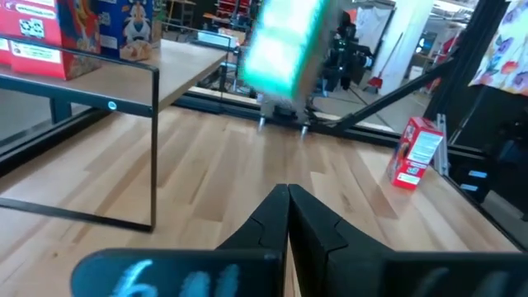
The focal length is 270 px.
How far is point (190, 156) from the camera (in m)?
0.462
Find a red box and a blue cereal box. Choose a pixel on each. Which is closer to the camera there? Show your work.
Red box: at (421, 140), depth ~ 46.8 cm
Blue cereal box: at (129, 16), depth ~ 32.2 cm
Comparison: 32.2 < 46.8
Answer: blue cereal box
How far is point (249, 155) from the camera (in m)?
0.508
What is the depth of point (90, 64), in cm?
27.8
